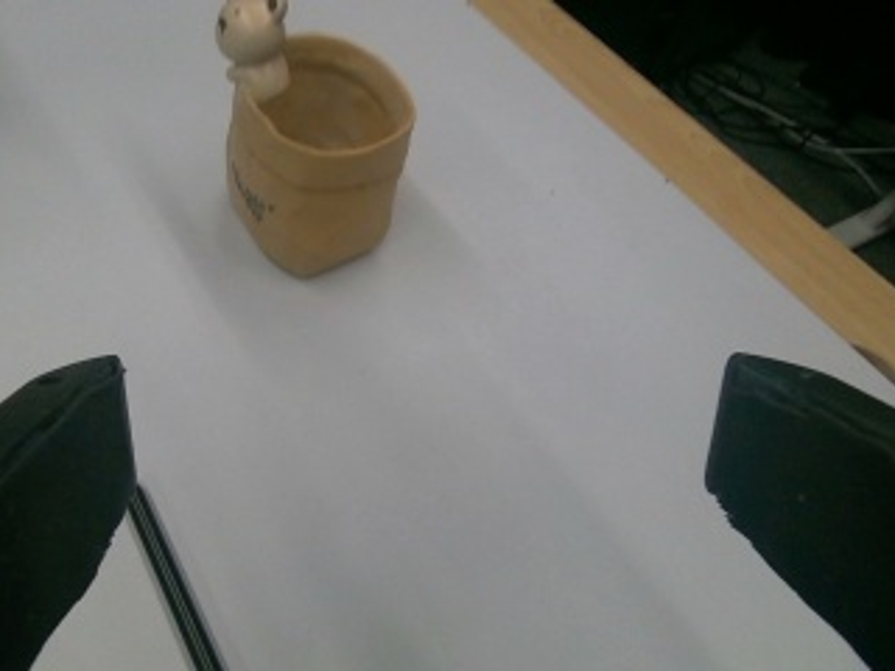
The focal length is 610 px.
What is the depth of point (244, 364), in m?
0.261
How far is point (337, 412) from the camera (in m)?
0.257
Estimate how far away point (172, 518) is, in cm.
22.4
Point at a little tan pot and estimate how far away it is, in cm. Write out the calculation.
Pixel: (317, 213)
Edge pixels: (286, 269), (341, 41)
Size in pixels = √((341 - 286)² + (269 - 41)²) = 235 px
Actual size ≈ 10.3 cm
Distance from the camera = focal length · actual size / size in pixels = 610 · 10.3 / 235 = 26.7 cm
